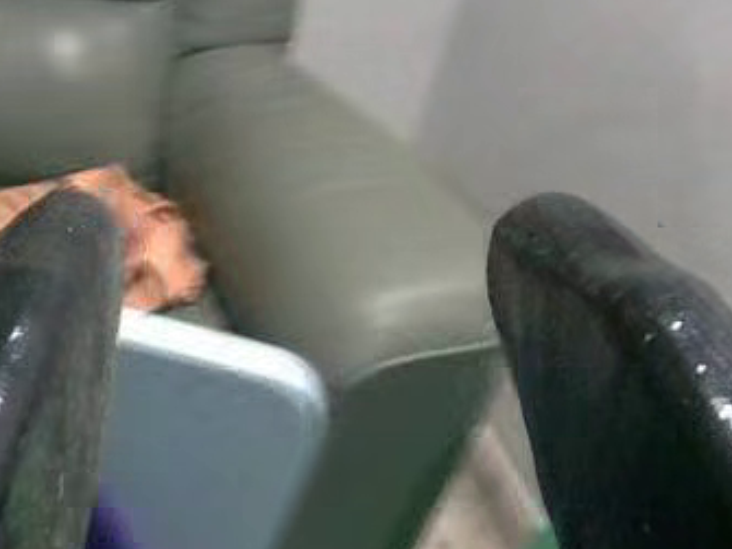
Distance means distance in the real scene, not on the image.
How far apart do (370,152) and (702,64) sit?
0.381 metres

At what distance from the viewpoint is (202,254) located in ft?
2.883

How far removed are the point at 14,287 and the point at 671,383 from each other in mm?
51

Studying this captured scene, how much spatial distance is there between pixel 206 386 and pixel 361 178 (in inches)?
17.29

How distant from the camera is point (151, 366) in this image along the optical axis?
1.477 ft

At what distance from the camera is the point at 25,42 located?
91.0 cm

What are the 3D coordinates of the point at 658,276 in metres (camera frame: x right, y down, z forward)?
(0.024, 0.000, 0.078)

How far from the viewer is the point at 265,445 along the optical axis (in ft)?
1.556

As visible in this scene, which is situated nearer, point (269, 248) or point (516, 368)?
point (516, 368)

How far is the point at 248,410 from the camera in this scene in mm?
465

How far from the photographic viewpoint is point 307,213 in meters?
0.829

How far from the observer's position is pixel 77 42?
937 mm

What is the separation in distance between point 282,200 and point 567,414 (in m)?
0.767

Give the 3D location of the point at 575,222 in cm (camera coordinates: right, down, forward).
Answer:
(2.1, -0.5, 9.4)

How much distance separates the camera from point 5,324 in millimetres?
66

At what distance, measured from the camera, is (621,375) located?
0.074 m

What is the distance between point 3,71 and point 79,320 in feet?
3.054

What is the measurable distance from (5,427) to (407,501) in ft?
2.695

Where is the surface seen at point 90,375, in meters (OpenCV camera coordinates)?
(-0.025, 0.009, 0.078)
